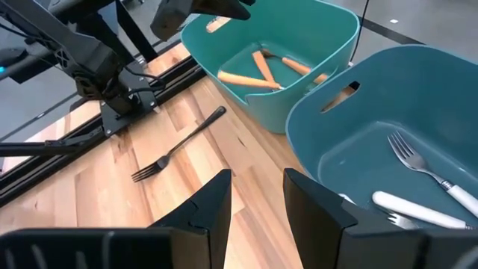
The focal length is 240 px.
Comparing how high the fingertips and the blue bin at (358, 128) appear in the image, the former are lower.
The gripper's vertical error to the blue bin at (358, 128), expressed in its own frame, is 5.4 cm down.
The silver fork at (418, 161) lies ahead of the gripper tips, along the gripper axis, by 17.4 cm.
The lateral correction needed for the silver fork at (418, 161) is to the right.
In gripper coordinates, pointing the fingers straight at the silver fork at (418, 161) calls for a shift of 21.6 cm to the right and 8.0 cm down.
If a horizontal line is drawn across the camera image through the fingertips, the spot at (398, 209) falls below it.
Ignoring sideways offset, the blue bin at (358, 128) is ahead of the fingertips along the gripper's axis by 22.7 cm.
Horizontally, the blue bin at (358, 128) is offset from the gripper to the right.
